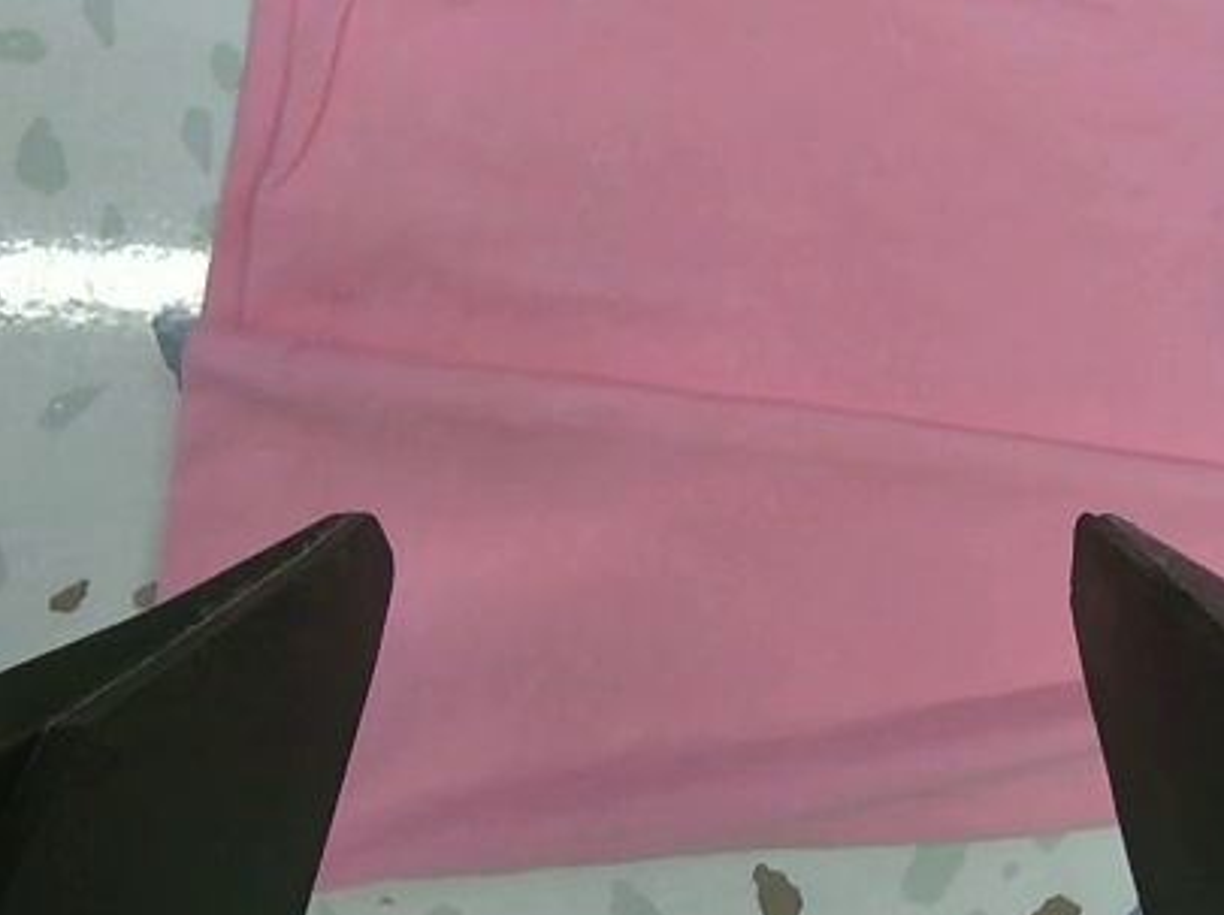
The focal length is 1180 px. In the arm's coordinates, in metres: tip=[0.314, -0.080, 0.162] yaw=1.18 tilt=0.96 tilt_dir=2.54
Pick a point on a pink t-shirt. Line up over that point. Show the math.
Pink t-shirt: at (880, 101)
Where the gripper would land: (572, 496)
Error right in the picture ≈ 0.082 m
Error up in the picture ≈ 0.108 m
Picture right, in the arm's axes = (cos(yaw), sin(yaw)) = (cos(1.18), sin(1.18)) = (0.381, 0.925)
Picture up, in the arm's axes = (-sin(yaw), cos(yaw)) = (-0.925, 0.381)
Move = error right × picture right + error up × picture up = 0.082 × (0.381, 0.925) + 0.108 × (-0.925, 0.381) = (-0.069, 0.117) m
Target = tip + move = (0.314, -0.080) + (-0.069, 0.117) = (0.245, 0.037) m
Length of the move = √((-0.069)² + 0.117²) = 0.136 m
Lined up to begin with (within 0.02 m)? 0.136 ≥ 0.02, so no
